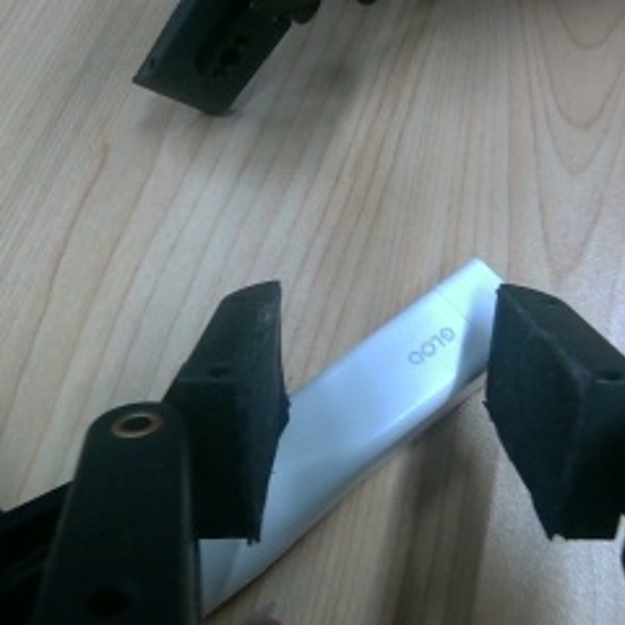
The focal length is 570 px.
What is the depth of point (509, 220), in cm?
14.1
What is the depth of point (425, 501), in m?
0.12
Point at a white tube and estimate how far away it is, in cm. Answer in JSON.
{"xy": [376, 397], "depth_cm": 11.5}
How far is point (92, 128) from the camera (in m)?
0.17
